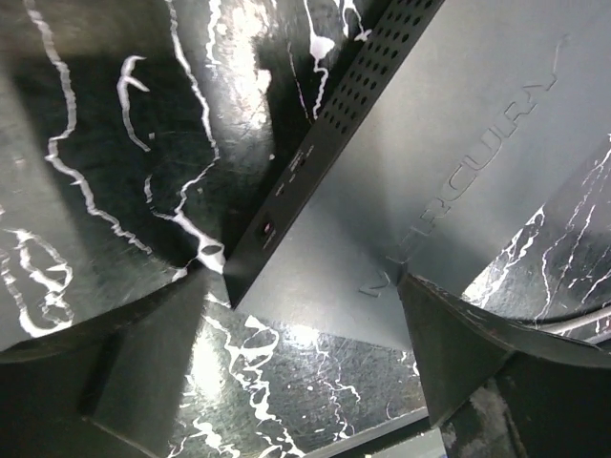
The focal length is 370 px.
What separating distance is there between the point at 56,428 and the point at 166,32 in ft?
0.317

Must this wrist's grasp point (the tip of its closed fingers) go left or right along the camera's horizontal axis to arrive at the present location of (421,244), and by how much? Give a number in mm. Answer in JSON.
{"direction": "right", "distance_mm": 46}

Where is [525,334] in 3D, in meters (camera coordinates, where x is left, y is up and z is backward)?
(-0.051, -0.024, -0.085)

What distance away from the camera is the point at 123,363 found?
0.081m

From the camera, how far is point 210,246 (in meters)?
0.144

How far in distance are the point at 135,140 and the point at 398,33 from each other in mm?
85

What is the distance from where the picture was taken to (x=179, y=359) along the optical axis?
118 mm

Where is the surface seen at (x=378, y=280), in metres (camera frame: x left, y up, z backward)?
(-0.028, -0.019, -0.146)

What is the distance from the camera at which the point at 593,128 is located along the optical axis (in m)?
0.139

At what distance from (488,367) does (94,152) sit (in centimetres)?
12.1

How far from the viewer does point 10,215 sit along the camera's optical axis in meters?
0.114

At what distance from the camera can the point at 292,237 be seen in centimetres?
12.2

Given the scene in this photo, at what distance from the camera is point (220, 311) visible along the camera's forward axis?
16.4 centimetres

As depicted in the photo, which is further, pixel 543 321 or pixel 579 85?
pixel 543 321

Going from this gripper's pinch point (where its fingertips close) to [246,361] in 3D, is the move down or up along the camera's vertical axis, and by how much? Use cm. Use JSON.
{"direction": "down", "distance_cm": 4.6}

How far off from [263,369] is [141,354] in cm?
11.7

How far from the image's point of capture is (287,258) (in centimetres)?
12.6

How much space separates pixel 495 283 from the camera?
8.77 inches

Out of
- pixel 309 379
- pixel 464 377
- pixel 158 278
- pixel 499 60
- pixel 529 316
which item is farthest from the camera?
pixel 529 316

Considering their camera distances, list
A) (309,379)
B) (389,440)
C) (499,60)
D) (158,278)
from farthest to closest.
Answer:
(389,440), (309,379), (158,278), (499,60)

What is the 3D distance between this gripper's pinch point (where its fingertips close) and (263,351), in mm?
60

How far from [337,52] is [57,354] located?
11.0cm

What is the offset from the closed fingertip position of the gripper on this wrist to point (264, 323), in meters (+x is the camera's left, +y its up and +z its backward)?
(0.018, -0.024, -0.028)

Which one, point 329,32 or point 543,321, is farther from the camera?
point 543,321

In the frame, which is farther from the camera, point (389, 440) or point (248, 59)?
point (389, 440)

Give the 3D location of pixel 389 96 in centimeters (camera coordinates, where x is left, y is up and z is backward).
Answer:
(-2.3, 3.8, -10.5)

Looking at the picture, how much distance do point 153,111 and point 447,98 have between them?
89mm
